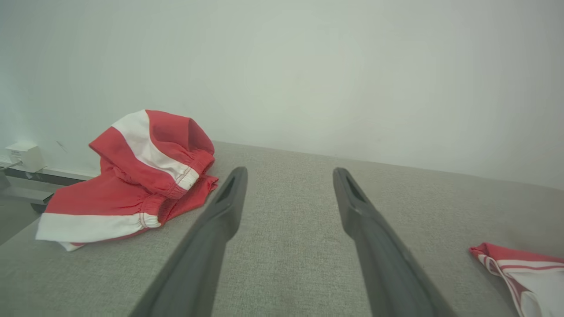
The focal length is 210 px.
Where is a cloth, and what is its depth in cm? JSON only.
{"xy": [153, 184], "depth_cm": 23.0}
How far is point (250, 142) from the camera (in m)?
0.653
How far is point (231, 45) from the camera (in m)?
0.537
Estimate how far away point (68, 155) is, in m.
0.709
